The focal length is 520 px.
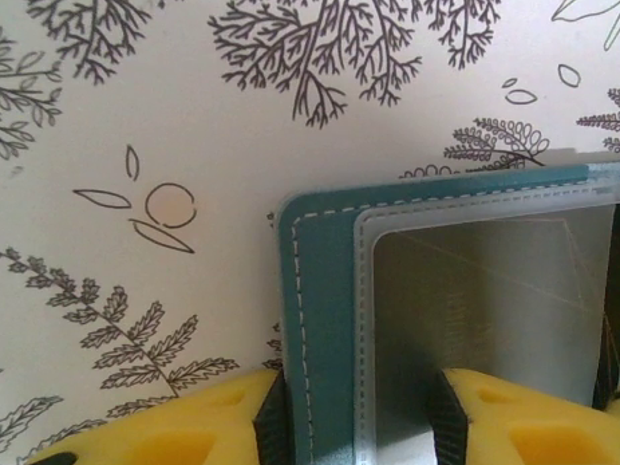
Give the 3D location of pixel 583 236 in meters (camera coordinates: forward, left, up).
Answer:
(0.095, -0.052, -0.001)

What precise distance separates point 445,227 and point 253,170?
3.3 centimetres

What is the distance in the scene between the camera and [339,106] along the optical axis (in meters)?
0.083

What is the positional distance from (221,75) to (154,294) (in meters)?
0.036

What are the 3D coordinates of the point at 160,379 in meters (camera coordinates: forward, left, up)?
(0.091, 0.025, -0.024)

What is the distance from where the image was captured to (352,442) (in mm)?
94

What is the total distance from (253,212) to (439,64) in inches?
1.54

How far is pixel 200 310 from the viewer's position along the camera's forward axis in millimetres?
88

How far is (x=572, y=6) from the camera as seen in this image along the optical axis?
8.5cm

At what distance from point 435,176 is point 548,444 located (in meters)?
0.044

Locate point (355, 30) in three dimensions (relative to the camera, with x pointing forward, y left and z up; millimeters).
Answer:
(79, -7, 32)

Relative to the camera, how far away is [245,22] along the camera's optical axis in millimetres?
76

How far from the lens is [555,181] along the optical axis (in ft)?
0.299

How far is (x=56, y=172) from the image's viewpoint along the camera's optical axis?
0.254 feet

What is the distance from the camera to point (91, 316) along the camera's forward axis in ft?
0.279

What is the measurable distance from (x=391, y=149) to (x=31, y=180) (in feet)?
0.179

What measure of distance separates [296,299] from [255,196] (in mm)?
18

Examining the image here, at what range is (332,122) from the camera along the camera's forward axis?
8.3 centimetres
